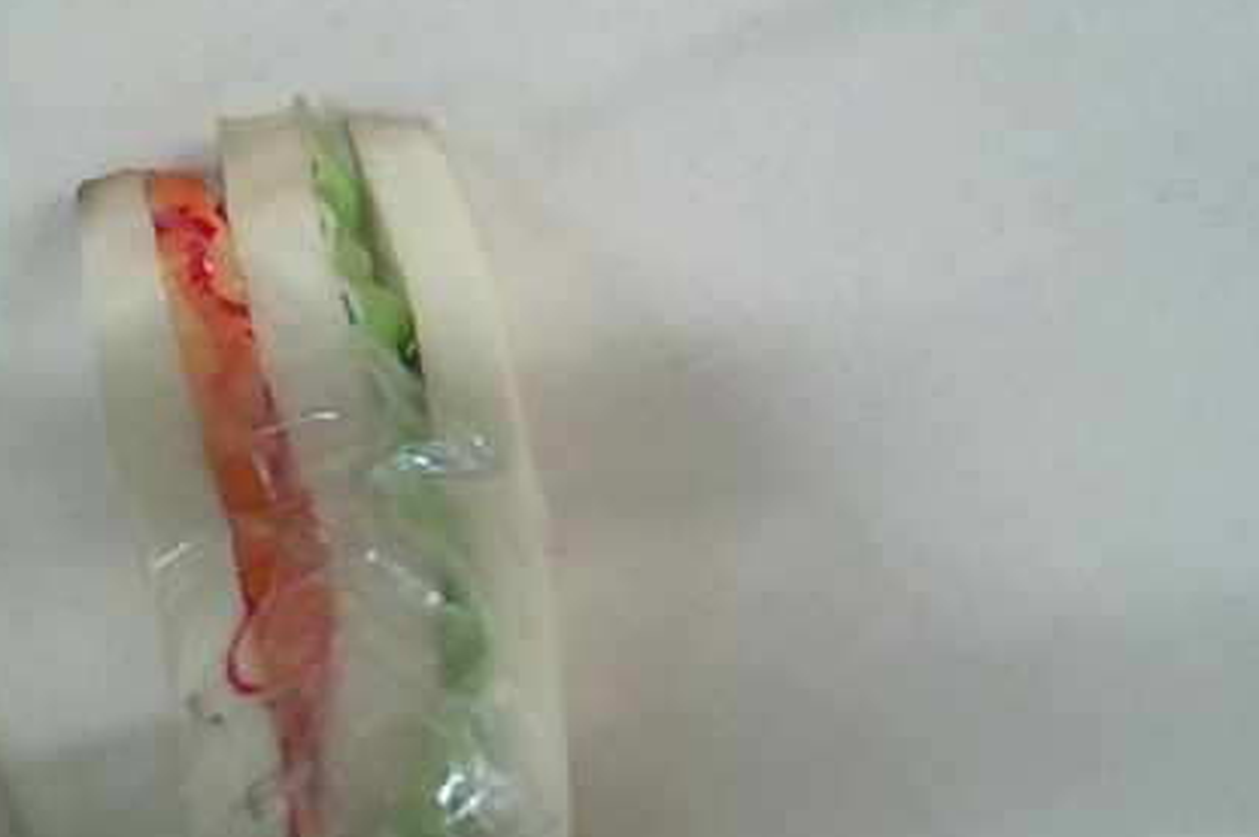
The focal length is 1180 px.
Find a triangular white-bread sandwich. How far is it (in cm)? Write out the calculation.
Location: (301, 353)
Edge pixels: (173, 659), (549, 593)
Size in the image = sqrt((549 - 173)^2 + (659 - 593)^2) = 382 px
Physical size ≈ 4.1 cm
Depth = focal length * physical size / size in the image = 1180 * 4.1 / 382 = 12.7 cm
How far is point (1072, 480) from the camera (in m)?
0.172
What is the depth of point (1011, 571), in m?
0.176
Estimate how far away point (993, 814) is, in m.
0.187
